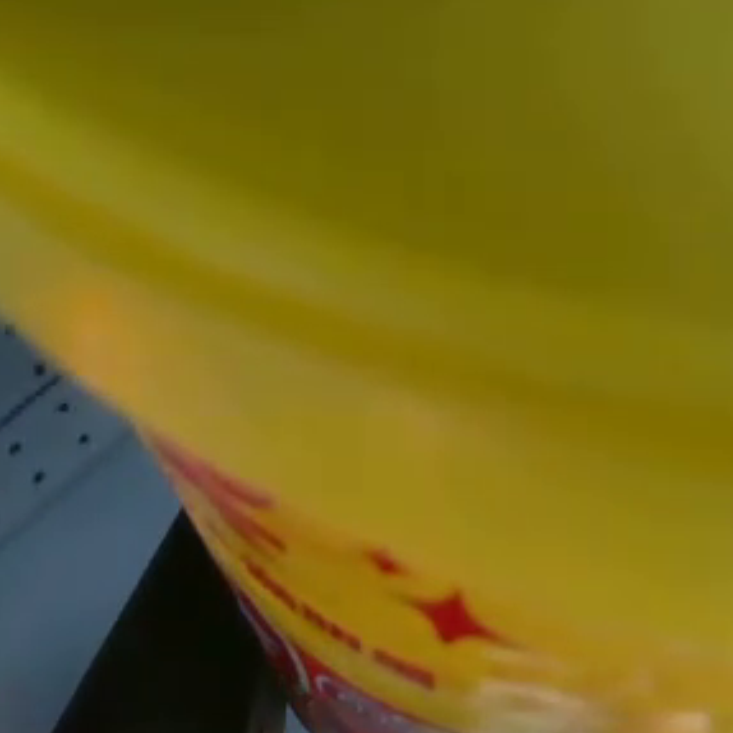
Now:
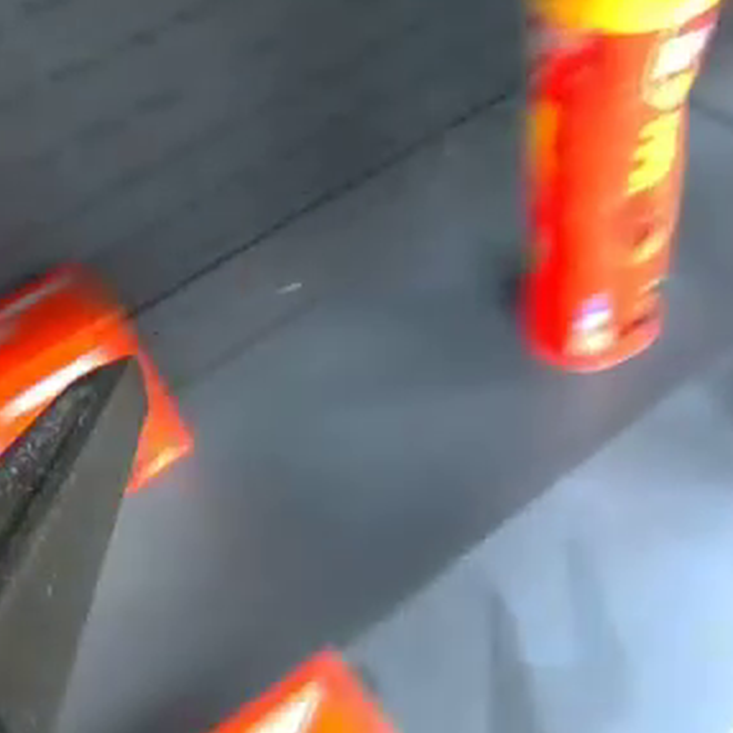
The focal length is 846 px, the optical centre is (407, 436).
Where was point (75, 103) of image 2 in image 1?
out of view
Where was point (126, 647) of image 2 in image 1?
out of view
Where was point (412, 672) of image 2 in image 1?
out of view
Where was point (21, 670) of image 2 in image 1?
on the gripper
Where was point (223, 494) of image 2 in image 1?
out of view
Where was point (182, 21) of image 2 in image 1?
out of view
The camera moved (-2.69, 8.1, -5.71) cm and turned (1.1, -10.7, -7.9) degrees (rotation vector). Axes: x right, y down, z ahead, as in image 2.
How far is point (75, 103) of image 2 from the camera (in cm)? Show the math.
In image 1: out of view, so can't triangulate
Estimated depth ≈ 30.9 cm
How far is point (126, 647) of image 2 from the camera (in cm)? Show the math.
In image 1: out of view, so can't triangulate
Estimated depth ≈ 34.6 cm
